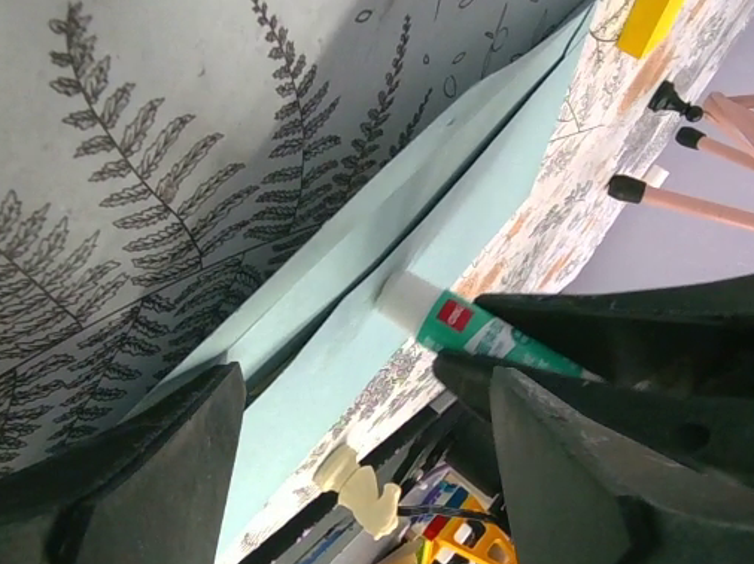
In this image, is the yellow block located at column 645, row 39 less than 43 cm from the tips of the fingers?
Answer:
yes
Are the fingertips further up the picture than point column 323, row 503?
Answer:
yes
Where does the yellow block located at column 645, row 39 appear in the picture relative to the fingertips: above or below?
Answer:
above
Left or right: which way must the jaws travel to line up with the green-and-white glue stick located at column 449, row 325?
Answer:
right
